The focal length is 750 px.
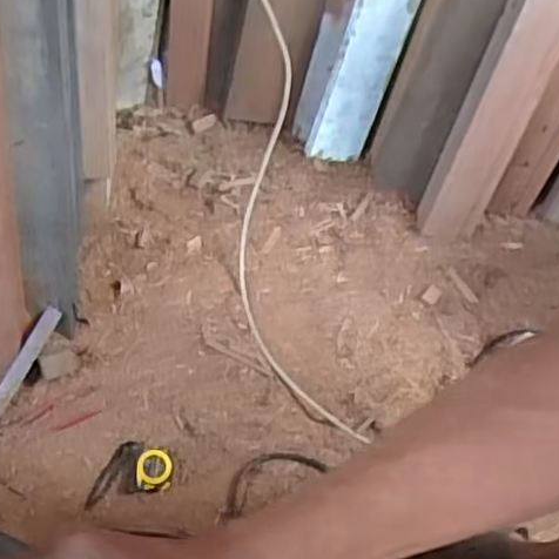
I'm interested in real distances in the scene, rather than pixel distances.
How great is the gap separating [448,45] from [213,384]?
70.2cm

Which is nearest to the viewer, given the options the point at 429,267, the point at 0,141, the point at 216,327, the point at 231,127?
the point at 0,141

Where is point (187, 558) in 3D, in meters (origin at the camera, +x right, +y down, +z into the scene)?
(-0.043, 0.130, 0.336)

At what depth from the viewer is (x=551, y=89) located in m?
1.371

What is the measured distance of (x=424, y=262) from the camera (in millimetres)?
1409

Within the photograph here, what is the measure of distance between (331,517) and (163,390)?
875 mm

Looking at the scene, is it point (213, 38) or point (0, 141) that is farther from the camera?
point (213, 38)

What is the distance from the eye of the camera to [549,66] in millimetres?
1344

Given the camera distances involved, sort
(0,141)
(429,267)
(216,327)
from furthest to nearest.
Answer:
(429,267) > (216,327) > (0,141)

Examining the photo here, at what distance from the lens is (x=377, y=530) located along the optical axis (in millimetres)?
345

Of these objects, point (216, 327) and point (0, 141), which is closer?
point (0, 141)

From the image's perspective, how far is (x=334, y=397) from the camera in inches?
48.26

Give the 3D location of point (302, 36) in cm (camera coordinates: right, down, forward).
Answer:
(3.8, -48.9, 162.0)

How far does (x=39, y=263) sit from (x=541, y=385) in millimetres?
904

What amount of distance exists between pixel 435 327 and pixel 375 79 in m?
0.487

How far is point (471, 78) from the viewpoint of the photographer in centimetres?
136.1

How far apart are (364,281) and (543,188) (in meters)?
0.394

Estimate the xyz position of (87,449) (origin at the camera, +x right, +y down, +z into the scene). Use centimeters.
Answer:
(-30.3, 26.7, 113.3)

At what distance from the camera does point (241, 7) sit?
1.546 m

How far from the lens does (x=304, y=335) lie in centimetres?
128.8

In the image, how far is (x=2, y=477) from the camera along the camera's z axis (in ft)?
3.527

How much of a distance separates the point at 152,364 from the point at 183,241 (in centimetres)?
25.7
